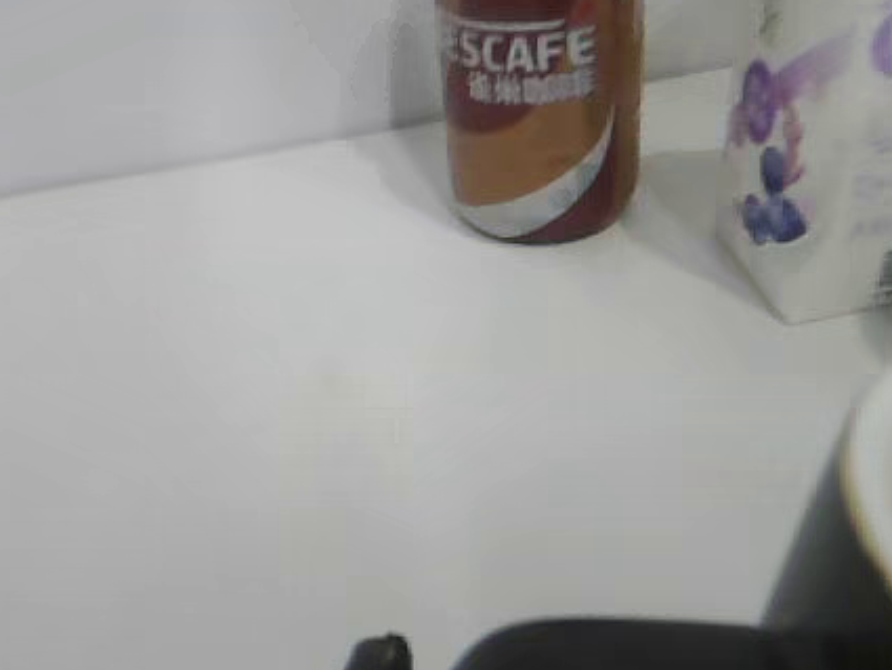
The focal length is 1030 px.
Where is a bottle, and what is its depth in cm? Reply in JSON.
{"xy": [542, 45], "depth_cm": 26.2}
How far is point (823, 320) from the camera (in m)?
0.26
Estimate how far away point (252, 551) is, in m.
0.22
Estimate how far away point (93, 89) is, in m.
0.34
